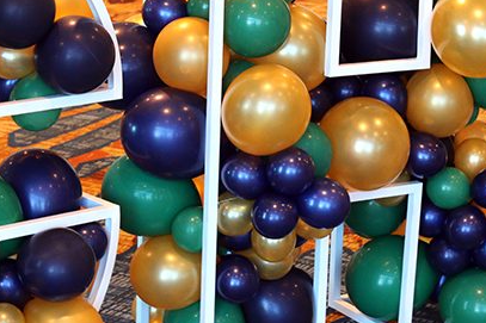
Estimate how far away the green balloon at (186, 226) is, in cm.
313.3
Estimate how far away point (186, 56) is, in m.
3.068
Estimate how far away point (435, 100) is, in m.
3.352
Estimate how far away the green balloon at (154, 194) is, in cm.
315.0
